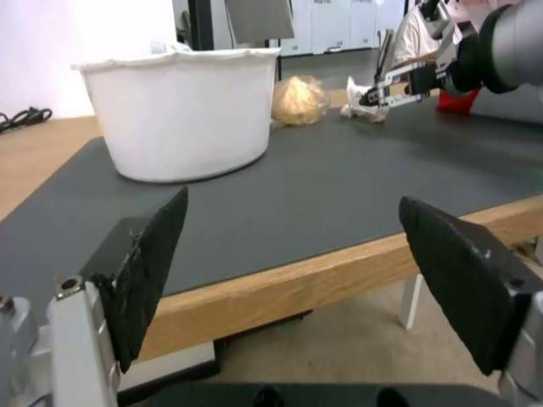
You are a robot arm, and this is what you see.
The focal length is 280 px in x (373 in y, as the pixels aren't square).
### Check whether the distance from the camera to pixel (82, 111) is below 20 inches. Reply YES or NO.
NO

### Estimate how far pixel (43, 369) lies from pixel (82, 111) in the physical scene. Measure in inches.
About 30.9 inches

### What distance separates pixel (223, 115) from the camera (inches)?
About 10.3 inches

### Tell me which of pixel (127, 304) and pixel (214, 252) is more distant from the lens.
Pixel (214, 252)

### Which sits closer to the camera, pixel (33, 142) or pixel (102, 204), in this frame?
Pixel (102, 204)

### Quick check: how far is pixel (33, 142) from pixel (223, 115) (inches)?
About 16.2 inches

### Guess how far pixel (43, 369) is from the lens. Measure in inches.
About 2.7 inches

